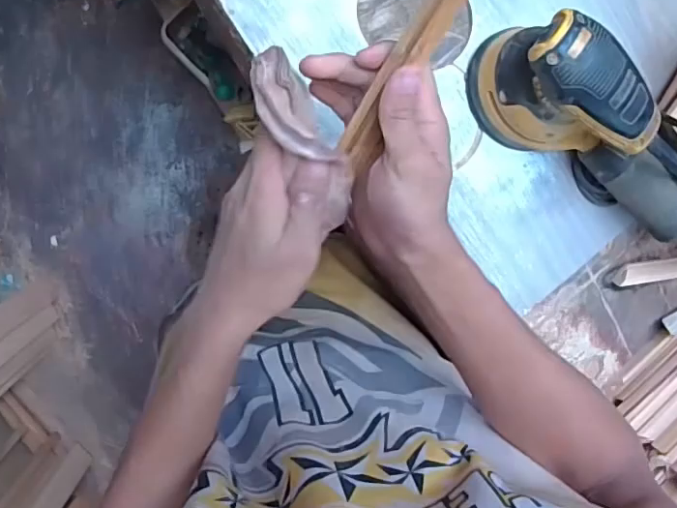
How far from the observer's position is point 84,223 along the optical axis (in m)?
1.242

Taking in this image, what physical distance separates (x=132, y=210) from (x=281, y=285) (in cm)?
102.3

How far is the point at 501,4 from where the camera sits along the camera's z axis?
0.529 meters

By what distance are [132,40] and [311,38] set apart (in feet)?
2.940

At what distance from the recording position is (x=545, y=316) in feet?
1.906

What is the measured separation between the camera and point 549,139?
19.94 inches

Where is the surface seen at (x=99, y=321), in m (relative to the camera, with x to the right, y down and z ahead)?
(-0.540, 0.160, 1.271)

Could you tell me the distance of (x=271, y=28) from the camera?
49.3 cm

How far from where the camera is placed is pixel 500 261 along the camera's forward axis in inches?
22.32

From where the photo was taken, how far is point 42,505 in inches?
44.80

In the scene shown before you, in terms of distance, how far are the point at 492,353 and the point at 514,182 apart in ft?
0.765

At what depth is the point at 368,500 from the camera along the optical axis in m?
0.316

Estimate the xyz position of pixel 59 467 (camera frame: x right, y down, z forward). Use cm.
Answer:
(-65.9, 51.6, 124.0)

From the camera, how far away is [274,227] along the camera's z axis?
35.6cm

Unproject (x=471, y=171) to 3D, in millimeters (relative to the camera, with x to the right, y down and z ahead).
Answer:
(125, -76, 547)
